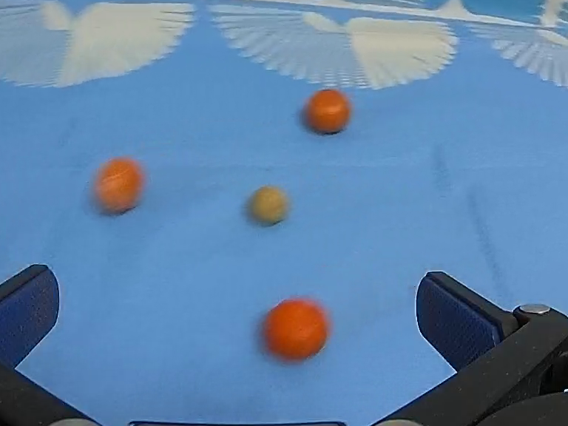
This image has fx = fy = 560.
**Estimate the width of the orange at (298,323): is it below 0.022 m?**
No

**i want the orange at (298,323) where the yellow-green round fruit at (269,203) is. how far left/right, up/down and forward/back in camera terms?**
Left 0.012 m, up 0.059 m and forward 0.088 m

